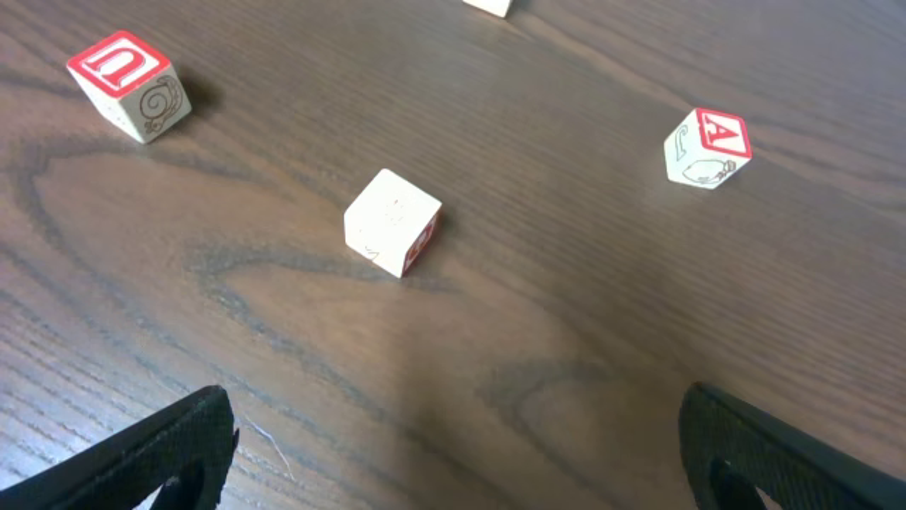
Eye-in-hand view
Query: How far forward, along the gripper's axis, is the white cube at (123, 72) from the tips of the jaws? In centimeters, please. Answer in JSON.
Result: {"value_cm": 13.6}
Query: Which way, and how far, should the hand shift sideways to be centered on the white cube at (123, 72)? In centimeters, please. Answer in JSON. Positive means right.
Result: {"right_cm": -14.0}
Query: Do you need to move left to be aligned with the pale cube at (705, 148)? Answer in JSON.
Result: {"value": false}
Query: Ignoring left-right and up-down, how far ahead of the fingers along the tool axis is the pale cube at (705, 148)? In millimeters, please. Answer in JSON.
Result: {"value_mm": 170}
